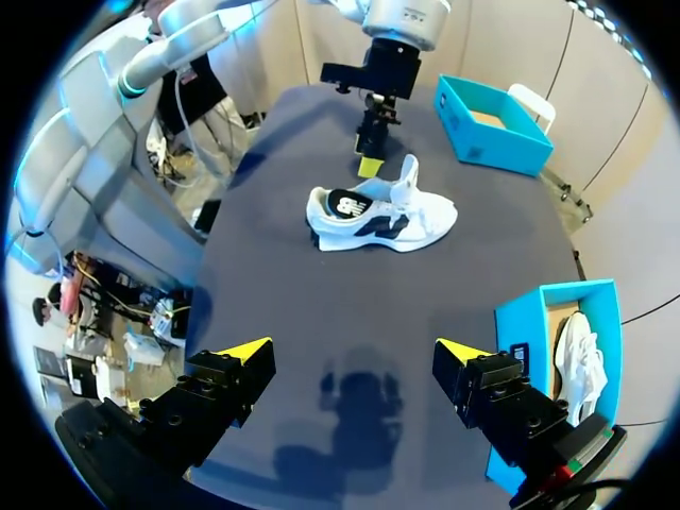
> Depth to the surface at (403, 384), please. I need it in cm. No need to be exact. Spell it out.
thirty-three centimetres
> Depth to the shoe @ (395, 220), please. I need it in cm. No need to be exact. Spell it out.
thirty-eight centimetres
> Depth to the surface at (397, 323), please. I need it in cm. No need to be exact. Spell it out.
thirty-eight centimetres
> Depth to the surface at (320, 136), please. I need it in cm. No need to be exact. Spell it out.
sixty centimetres
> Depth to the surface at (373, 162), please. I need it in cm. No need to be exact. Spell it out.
thirty centimetres
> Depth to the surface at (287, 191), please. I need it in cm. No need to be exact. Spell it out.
fifty-one centimetres
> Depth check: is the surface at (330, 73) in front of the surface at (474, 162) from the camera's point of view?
yes
